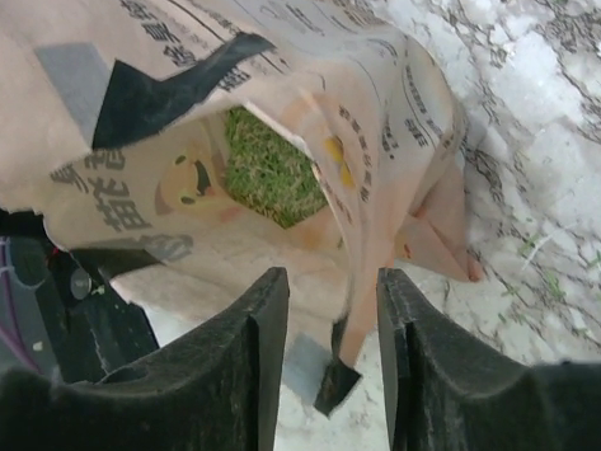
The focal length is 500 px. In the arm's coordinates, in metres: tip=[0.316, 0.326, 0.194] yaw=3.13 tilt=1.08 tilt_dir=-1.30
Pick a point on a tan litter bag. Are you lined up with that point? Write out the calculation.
Tan litter bag: pixel (103, 50)
Where the gripper would land if lowered straight down: (355, 276)
Error right in the image ≈ -0.062 m
Error up in the image ≈ 0.070 m
Image right, in the arm's axes = (cos(yaw), sin(yaw)) = (cos(3.13), sin(3.13)) = (-1.000, 0.012)
Image up, in the arm's axes = (-sin(yaw), cos(yaw)) = (-0.012, -1.000)
Move = error right × image right + error up × image up = -0.062 × (-1.000, 0.012) + 0.070 × (-0.012, -1.000) = (0.061, -0.071) m
Goal = tip + move = (0.316, 0.326) + (0.061, -0.071) = (0.377, 0.255) m
Distance to move = √(0.061² + (-0.071)²) = 0.094 m
Lined up (within 0.02 m)? 0.094 ≥ 0.02, so no
